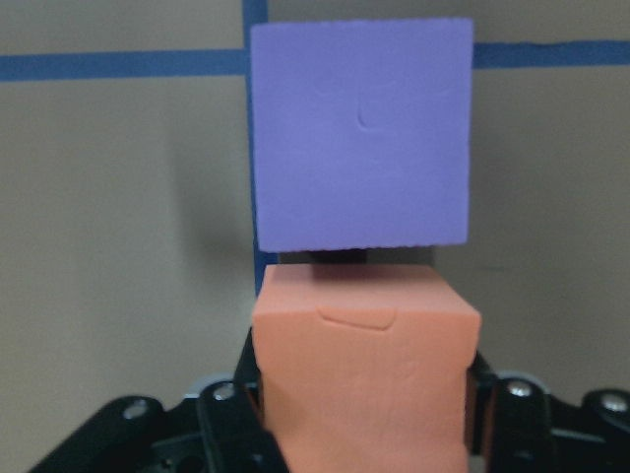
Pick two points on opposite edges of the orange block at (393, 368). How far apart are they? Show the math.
Real size ≈ 5.5 cm
Endpoints: (260, 368), (466, 368)
Size in the image = 466 - 260 = 206 px
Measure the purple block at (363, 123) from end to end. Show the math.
Real size ≈ 5.9 cm
Endpoints: (361, 20), (366, 247)
Size in the image = sqrt((366 - 361)^2 + (247 - 20)^2) = 227 px
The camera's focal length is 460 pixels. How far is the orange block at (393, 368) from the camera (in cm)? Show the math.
Depth = focal length * real size / size in the image = 460 * 5.5 / 206 = 12.3 cm
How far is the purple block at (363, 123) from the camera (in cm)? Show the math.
Depth = focal length * real size / size in the image = 460 * 5.9 / 227 = 12.0 cm
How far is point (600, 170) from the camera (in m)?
0.188
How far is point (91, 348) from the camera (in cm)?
19.6
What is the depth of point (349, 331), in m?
0.120
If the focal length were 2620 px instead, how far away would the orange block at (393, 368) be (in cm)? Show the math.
Depth = focal length * real size / size in the image = 2620 * 5.5 / 206 = 70.0 cm
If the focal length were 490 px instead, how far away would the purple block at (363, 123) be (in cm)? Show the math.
Depth = focal length * real size / size in the image = 490 * 5.9 / 227 = 12.7 cm
